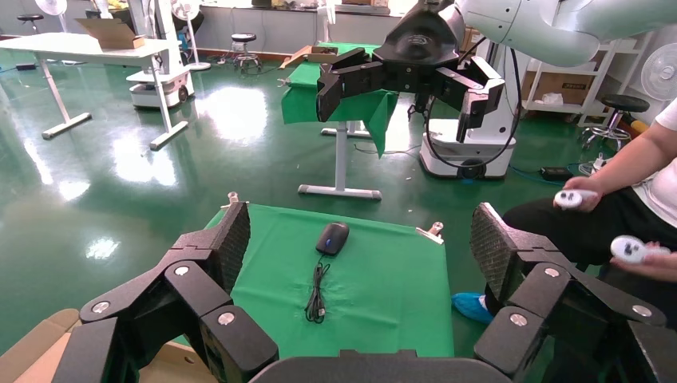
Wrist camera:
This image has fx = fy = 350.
the mouse measured width (centimetres): 6.3
